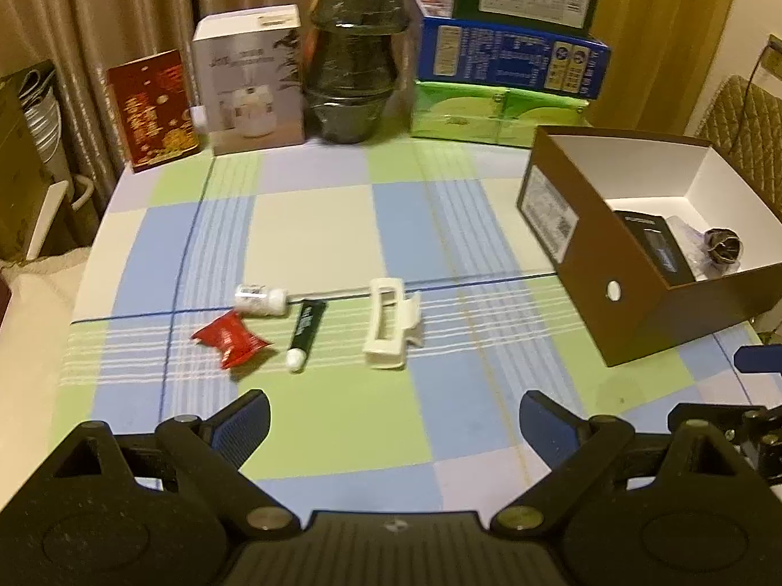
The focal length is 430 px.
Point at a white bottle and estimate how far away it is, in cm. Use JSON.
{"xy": [252, 297], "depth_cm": 37.4}
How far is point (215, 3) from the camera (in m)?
1.093
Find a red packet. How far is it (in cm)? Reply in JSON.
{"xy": [226, 331], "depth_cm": 34.2}
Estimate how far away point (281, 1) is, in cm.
116.2
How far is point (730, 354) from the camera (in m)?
0.384
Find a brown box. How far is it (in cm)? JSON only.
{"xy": [670, 163], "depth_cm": 50.9}
